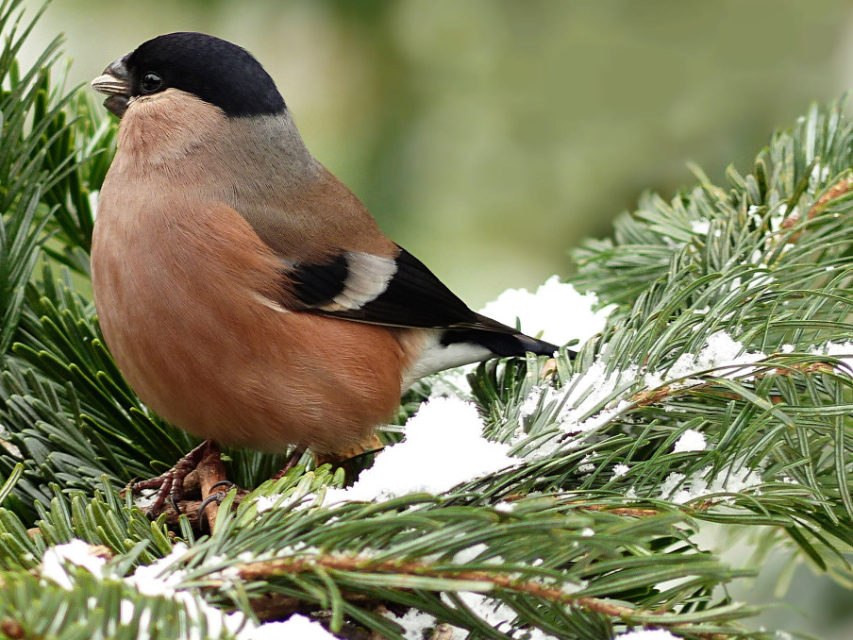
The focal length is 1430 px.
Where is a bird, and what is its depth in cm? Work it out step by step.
Pixel: (257, 270)
Endpoints: (104, 69), (376, 426)
Apparent span = √((376 - 104)² + (426 - 69)²) = 449 px
Real span ≈ 9.5 cm
Depth = focal length × real span / apparent span = 1430 × 9.5 / 449 = 30.3 cm
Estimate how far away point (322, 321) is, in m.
0.305
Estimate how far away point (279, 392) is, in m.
0.288
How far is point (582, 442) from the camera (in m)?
0.220
